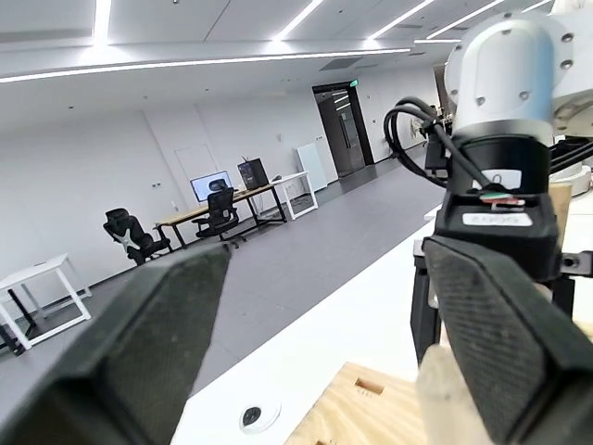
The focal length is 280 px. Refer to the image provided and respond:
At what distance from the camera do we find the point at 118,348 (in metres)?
0.054

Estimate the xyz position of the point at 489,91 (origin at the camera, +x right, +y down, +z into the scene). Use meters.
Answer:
(0.125, -0.099, 0.191)

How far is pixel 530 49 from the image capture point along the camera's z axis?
0.604ft

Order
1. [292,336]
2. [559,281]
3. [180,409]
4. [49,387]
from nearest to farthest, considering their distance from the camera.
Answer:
[49,387], [180,409], [559,281], [292,336]

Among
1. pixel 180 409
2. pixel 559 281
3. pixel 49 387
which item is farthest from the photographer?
pixel 559 281

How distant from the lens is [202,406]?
16.60 inches

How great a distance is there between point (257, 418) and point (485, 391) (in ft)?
1.261

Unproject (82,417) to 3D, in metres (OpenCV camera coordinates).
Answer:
(-0.039, 0.031, 0.048)

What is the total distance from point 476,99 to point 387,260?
1.738 feet

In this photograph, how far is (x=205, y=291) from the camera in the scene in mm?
80

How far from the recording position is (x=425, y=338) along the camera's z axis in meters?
0.183

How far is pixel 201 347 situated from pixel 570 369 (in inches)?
3.14

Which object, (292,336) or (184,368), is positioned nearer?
(184,368)

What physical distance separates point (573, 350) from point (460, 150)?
177mm

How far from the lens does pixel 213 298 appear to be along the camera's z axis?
0.277 feet

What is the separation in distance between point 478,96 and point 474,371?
197 millimetres

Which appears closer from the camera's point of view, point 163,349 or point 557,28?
point 163,349

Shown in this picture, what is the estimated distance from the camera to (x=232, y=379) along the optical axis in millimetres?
458

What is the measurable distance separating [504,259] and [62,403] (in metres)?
0.093

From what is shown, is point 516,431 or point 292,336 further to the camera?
point 292,336

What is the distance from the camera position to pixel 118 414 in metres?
0.054

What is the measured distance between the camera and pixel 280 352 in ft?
1.600

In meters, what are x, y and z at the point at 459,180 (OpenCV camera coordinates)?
(0.103, -0.038, 0.189)
